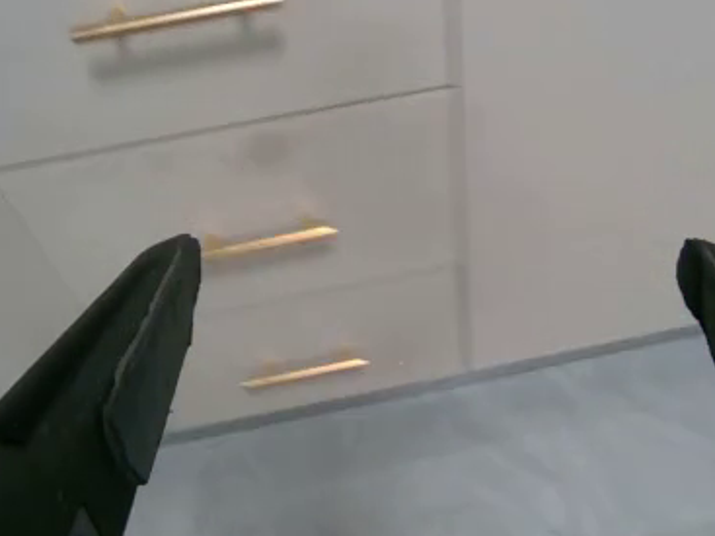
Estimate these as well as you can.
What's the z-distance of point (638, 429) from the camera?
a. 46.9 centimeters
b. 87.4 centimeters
b
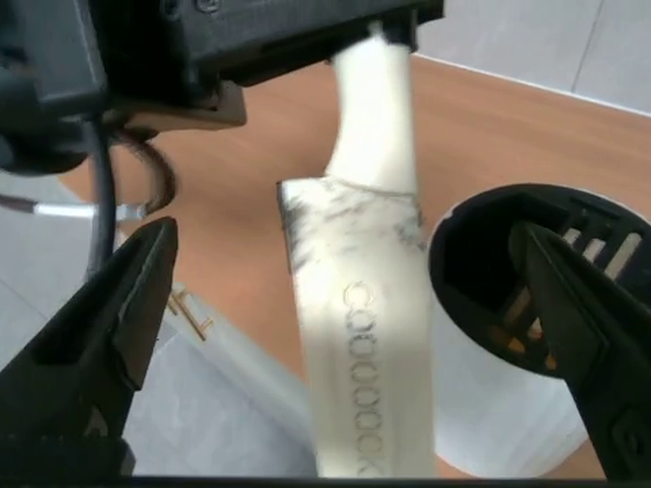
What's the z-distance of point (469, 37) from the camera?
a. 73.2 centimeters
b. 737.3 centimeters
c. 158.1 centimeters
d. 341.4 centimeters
a
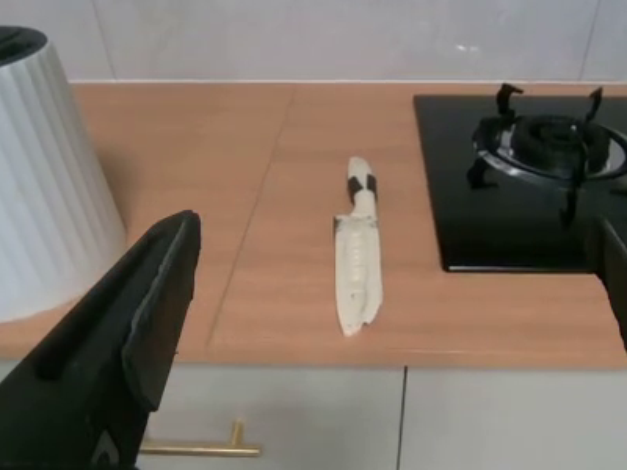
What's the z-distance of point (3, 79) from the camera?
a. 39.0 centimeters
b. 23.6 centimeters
a
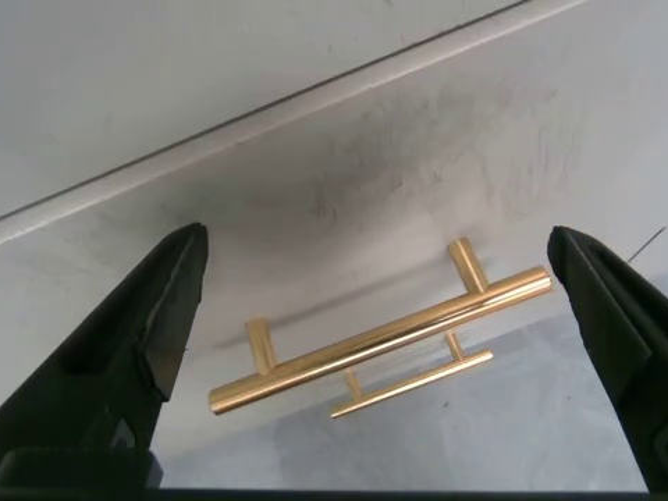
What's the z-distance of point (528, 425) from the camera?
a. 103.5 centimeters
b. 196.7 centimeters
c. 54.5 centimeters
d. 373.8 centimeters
c
